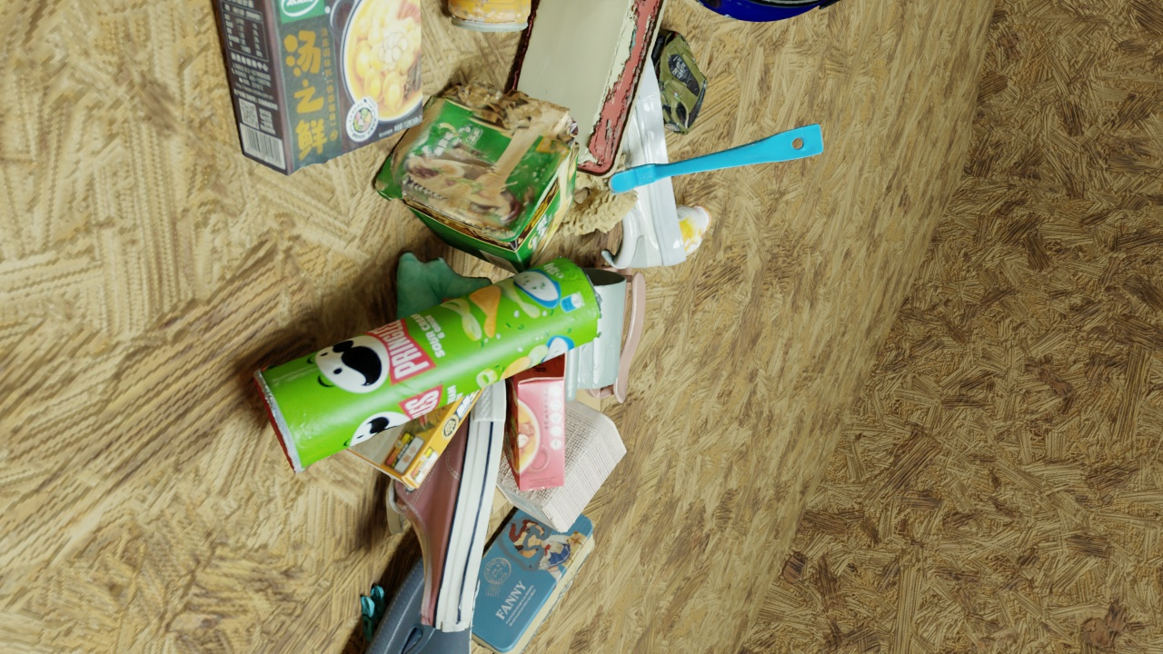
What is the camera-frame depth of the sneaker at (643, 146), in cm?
80.2
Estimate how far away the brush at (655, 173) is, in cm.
73.1
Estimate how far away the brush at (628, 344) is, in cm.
88.0
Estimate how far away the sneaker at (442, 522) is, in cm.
69.4
